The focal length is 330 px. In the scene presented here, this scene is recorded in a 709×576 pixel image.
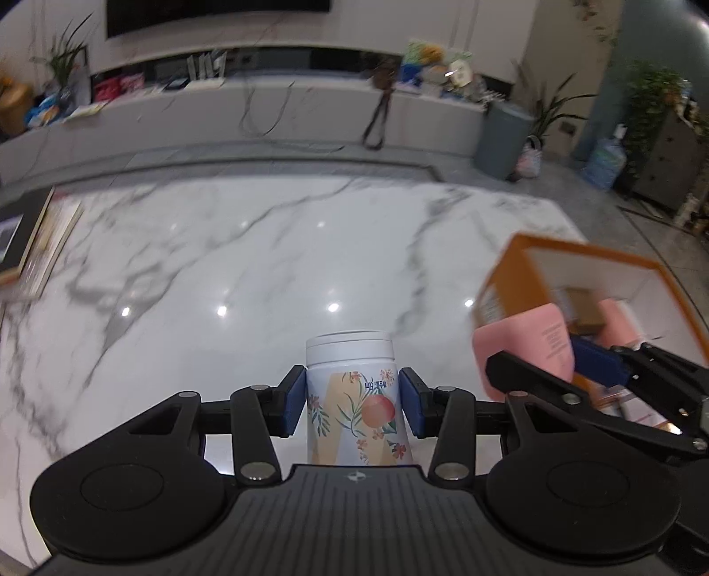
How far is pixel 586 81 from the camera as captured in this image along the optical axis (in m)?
1.54

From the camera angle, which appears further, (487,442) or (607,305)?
(607,305)

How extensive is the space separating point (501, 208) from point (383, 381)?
53.5cm

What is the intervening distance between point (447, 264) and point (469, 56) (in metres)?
1.79

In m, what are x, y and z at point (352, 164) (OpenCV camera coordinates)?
(-0.013, -0.615, 1.462)

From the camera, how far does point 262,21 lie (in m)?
1.21

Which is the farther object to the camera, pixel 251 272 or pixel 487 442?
pixel 251 272

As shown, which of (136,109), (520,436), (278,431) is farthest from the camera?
(136,109)

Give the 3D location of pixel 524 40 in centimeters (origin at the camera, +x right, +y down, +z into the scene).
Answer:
(103.4, -156.5, 136.6)

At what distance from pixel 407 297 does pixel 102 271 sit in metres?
0.39

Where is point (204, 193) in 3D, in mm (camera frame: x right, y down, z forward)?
(-238, -161, 467)

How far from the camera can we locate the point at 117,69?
1.19m

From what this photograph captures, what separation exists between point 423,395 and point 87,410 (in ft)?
1.02

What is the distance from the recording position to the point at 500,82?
1612 mm

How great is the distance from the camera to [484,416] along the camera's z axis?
0.295 ft

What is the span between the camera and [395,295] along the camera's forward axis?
1.229ft

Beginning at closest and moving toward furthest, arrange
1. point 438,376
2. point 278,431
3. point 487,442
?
point 278,431 < point 487,442 < point 438,376

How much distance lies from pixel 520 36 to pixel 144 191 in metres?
2.14

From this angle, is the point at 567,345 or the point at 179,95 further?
the point at 179,95

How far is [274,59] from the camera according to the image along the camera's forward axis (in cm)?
141.8

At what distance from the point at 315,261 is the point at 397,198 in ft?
0.67

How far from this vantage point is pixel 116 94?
48.94 inches

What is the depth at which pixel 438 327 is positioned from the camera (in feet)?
1.16
